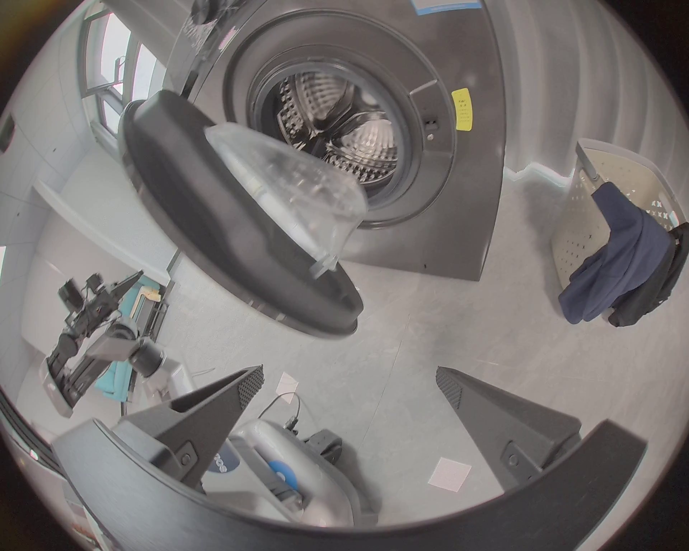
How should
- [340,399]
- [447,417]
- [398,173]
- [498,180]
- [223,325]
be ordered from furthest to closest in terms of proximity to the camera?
1. [223,325]
2. [340,399]
3. [447,417]
4. [398,173]
5. [498,180]

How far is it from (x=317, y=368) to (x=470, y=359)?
49.0 centimetres

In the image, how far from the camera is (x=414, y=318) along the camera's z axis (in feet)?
1.801

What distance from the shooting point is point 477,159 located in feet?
0.666

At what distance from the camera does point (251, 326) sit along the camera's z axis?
889 mm

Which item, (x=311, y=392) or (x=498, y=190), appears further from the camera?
(x=311, y=392)

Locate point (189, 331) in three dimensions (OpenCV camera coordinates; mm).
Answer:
(-1297, 469, 1251)

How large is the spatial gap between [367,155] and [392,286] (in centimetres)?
45.5

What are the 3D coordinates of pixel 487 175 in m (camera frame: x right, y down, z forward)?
(0.211, -0.148, 0.216)

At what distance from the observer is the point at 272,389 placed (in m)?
0.656

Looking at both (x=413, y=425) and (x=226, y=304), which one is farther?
(x=226, y=304)

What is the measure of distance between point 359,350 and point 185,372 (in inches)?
55.28

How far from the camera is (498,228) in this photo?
53.2cm

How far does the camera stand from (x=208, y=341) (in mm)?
1037

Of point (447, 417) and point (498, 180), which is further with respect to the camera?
point (447, 417)

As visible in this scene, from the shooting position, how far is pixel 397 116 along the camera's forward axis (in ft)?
0.679

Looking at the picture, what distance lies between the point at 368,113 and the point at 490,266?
0.601 metres

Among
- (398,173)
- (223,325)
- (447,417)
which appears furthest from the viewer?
(223,325)

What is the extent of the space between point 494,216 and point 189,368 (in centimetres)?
177.6

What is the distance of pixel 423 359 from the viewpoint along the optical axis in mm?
480

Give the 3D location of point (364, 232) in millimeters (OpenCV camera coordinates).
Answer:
(54, -118, 511)

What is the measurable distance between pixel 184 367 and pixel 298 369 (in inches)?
46.92

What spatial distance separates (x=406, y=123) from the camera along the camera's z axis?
21.1 cm
